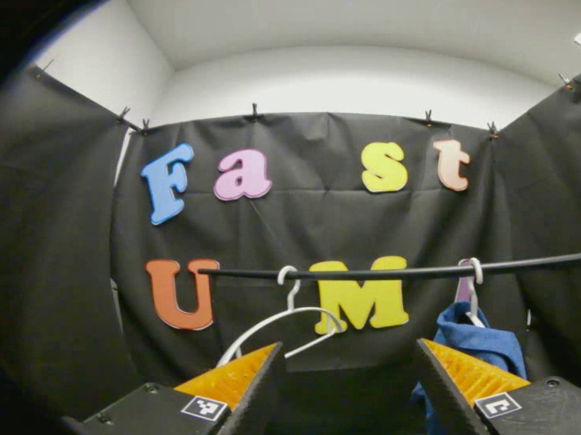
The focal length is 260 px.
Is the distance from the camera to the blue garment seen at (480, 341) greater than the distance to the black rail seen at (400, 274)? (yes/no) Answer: No
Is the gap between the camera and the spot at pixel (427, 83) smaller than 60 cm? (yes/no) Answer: No
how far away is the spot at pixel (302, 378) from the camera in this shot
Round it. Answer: 73 cm
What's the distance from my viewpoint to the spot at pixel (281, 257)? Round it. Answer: 83 cm
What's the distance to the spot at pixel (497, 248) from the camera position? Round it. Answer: 79 cm
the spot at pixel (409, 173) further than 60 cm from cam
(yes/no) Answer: Yes
